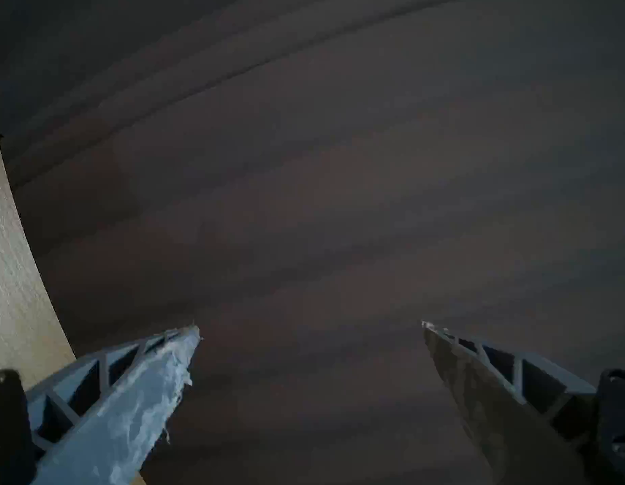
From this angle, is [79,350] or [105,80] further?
[79,350]

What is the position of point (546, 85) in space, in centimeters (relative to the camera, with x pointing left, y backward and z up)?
(-47.9, -60.0, 32.3)

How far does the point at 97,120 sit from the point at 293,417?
2.853 feet

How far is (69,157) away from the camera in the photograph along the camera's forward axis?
758 mm

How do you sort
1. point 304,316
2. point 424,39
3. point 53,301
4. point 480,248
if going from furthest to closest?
point 53,301 → point 304,316 → point 480,248 → point 424,39

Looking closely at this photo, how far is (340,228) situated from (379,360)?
0.322m

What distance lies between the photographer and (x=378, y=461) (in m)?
0.798

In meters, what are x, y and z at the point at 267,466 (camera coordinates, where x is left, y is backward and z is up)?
(0.125, -0.853, -0.616)

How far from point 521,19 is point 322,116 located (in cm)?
46.0

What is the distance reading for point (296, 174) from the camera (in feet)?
2.299

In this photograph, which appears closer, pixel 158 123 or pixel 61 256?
pixel 158 123

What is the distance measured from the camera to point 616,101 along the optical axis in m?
0.580

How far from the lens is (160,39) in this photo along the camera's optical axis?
0.671 meters

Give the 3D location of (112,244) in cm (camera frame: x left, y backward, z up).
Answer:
(50.1, -79.3, -0.5)

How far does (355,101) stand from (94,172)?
2.096 feet

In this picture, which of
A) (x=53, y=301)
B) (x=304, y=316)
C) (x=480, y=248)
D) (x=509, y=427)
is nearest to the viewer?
(x=509, y=427)

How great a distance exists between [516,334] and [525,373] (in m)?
0.757

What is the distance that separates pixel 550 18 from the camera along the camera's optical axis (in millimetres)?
568

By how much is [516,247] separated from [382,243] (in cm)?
28.6

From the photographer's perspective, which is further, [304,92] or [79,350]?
[79,350]

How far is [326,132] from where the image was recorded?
67.5 cm

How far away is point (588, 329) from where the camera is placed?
0.668m

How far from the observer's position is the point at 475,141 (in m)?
0.642
